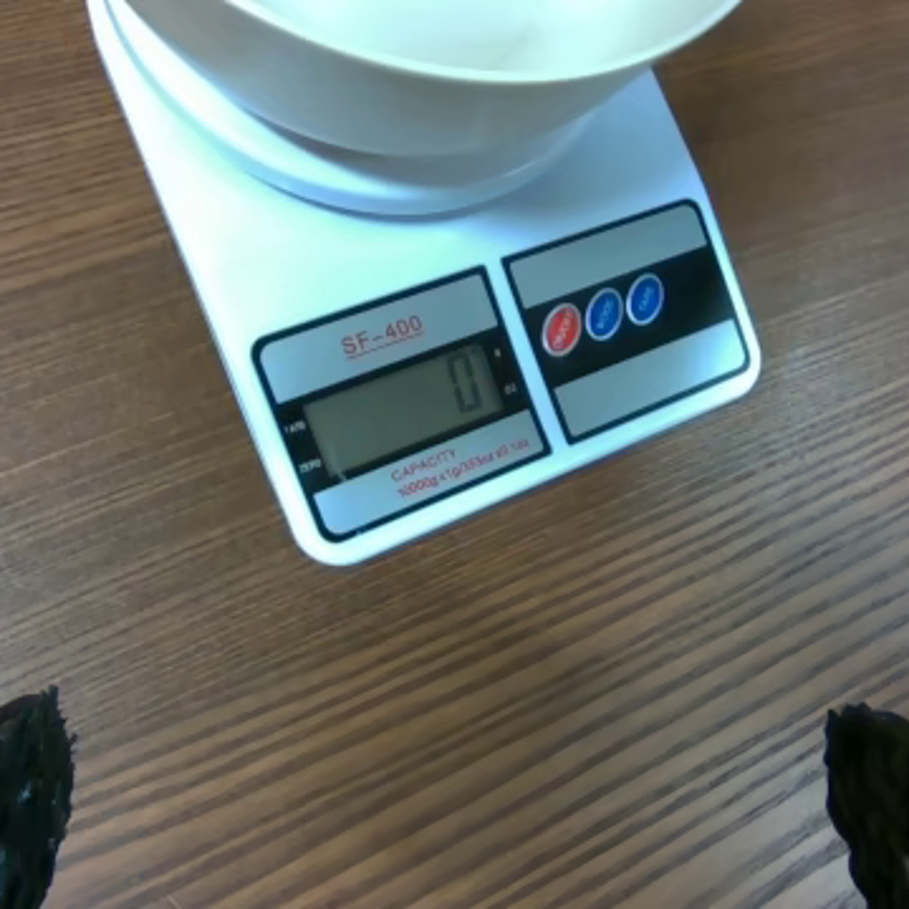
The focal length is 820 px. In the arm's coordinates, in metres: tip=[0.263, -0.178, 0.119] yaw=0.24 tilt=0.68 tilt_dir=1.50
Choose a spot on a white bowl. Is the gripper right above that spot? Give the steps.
White bowl: at (392, 77)
Going straight down, the gripper lands at: (349, 668)
Gap right in the image ≈ -0.007 m (as if seen from straight overhead; perspective puts the point's pixel right of the landing spot)
Gap up in the image ≈ 0.106 m
Image right, in the arm's axes = (cos(yaw), sin(yaw)) = (cos(0.24), sin(0.24)) = (0.971, 0.238)
Image up, in the arm's axes = (-sin(yaw), cos(yaw)) = (-0.238, 0.971)
Move = gap right × image right + gap up × image up = -0.007 × (0.971, 0.238) + 0.106 × (-0.238, 0.971) = (-0.032, 0.101) m
Target = tip + move = (0.263, -0.178) + (-0.032, 0.101) = (0.231, -0.077) m
Distance to move = √((-0.032)² + 0.101²) = 0.106 m
Lined up (within 0.02 m)? 0.106 ≥ 0.02, so no
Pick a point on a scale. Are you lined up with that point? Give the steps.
Scale: at (475, 311)
Going straight down, the gripper lands at: (349, 668)
Gap right in the image ≈ 0.029 m
Gap up in the image ≈ 0.096 m
Image right, in the arm's axes = (cos(yaw), sin(yaw)) = (cos(0.24), sin(0.24)) = (0.971, 0.238)
Image up, in the arm's axes = (-sin(yaw), cos(yaw)) = (-0.238, 0.971)
Move = gap right × image right + gap up × image up = 0.029 × (0.971, 0.238) + 0.096 × (-0.238, 0.971) = (0.005, 0.100) m
Target = tip + move = (0.263, -0.178) + (0.005, 0.100) = (0.268, -0.078) m
Distance to move = √(0.005² + 0.100²) = 0.100 m
Lined up (within 0.02 m)? 0.100 ≥ 0.02, so no
